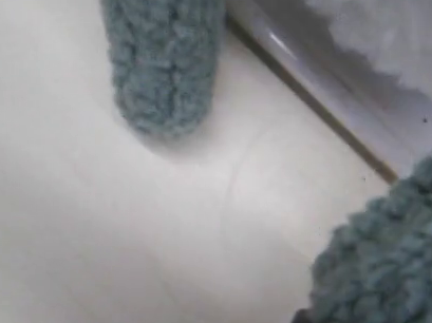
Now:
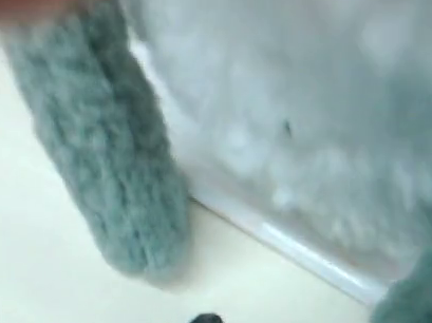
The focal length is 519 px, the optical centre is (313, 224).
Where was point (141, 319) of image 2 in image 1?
[50, 109]
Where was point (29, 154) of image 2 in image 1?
out of view
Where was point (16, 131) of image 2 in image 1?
out of view
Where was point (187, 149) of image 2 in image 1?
out of view
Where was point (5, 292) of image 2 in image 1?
out of view
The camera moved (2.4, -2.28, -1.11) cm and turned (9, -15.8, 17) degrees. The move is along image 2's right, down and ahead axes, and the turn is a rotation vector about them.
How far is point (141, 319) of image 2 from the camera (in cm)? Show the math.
Same point in image 1: (50, 109)
Lens distortion: small
Without the rotation = (50, 109) rotated by (-9, 15.8, -17) degrees = (204, 251)
Shift in y = 251 − 319 = -68 px
Pixels from centre = 251 − 224 = 27 px
Depth = (focal length × move down − pixels from centre × move ahead) / shift = (519 × (-2.28) − 27 × (-1.11)) / (-68) = (-1183.32 − (-29.97)) / (-68) = -1153.35 / (-68) = 17.0 cm
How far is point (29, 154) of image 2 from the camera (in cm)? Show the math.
Same point in image 1: out of view, so can't triangulate
Estimated depth ≈ 19.5 cm
